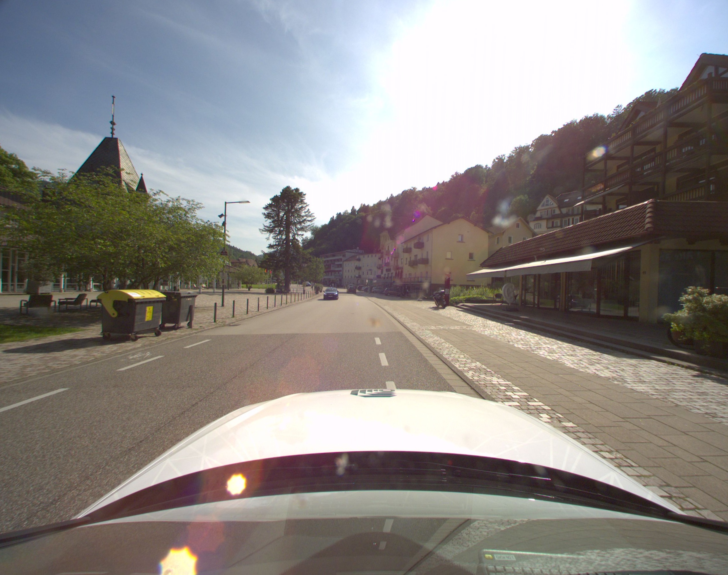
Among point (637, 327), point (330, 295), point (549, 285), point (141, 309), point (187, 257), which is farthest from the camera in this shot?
point (330, 295)

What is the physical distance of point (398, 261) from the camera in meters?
70.4

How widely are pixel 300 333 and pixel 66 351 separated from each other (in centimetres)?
569

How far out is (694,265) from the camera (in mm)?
10350

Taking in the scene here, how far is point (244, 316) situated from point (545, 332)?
13.9m

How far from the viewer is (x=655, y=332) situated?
8.46 m

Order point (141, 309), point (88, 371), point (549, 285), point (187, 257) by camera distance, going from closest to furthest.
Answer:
point (88, 371) < point (141, 309) < point (187, 257) < point (549, 285)

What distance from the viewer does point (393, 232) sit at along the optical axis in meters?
75.4

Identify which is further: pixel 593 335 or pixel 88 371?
pixel 593 335

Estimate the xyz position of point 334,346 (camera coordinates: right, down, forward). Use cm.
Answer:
(-93, 158, 719)

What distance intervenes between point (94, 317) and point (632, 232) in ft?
67.6

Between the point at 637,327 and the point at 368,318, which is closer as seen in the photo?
the point at 637,327

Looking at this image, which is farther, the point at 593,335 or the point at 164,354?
the point at 593,335

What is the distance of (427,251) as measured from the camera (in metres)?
51.2

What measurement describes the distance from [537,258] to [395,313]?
840cm

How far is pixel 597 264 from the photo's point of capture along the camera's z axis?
11.9 meters

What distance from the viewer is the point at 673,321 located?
226 inches

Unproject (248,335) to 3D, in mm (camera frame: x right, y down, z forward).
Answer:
(-3914, 1609, 8851)

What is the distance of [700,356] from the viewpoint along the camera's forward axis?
5.48m

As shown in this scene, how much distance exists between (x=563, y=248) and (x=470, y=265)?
38.6 meters

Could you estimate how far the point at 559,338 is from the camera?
27.8 ft

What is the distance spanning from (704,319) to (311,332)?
379 inches

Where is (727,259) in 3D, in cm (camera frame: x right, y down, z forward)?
(1357, -97, 1033)
